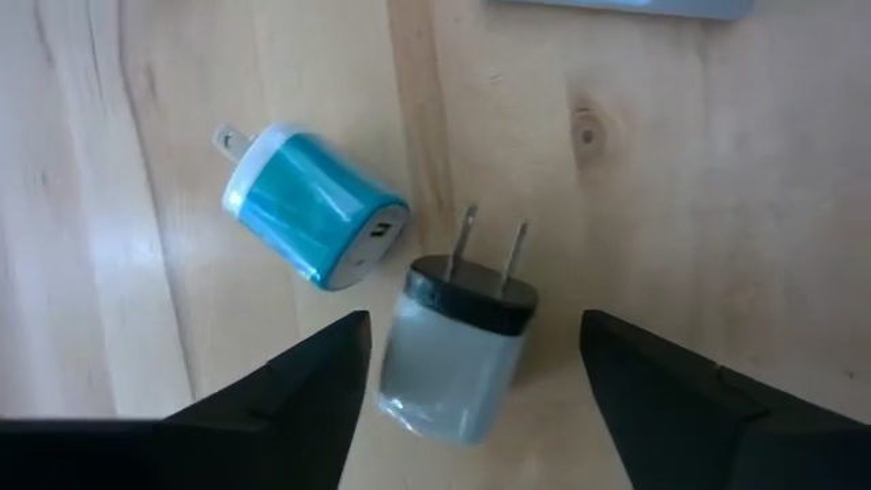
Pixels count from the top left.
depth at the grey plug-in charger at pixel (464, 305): 8.8 cm
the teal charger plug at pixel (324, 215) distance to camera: 9.8 cm
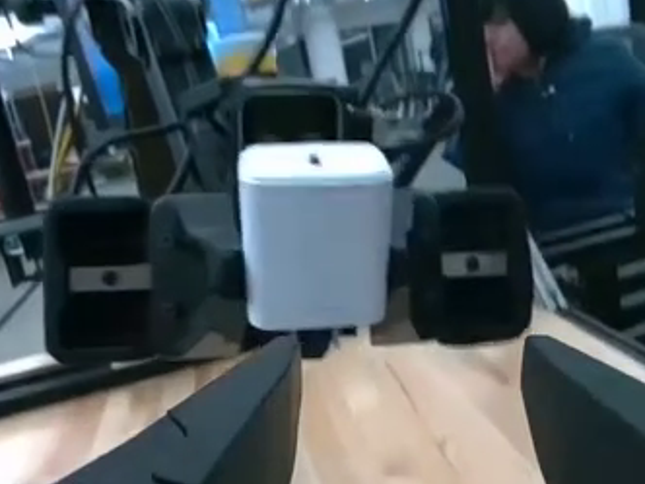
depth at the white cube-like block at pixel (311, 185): 14.8 cm
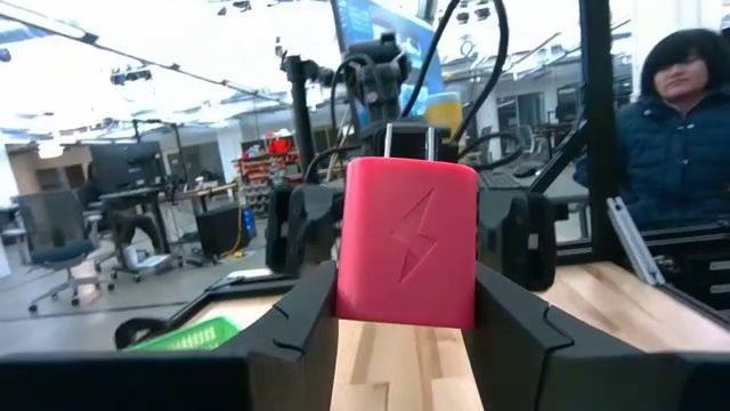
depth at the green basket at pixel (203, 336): 47.0 cm
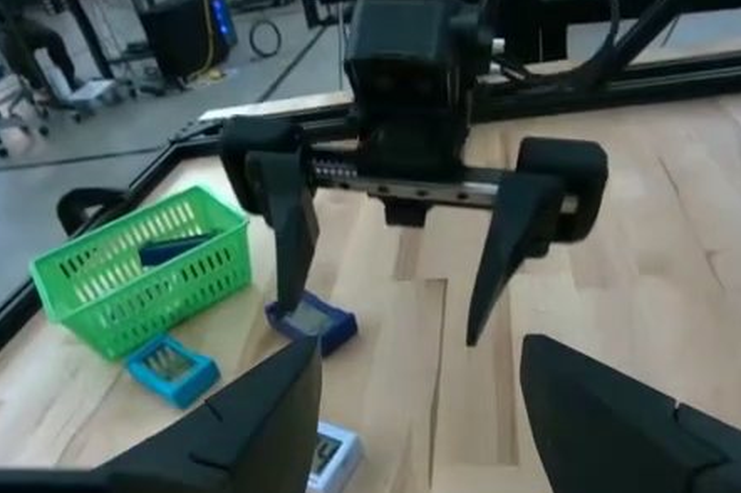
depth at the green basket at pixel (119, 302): 37.6 cm
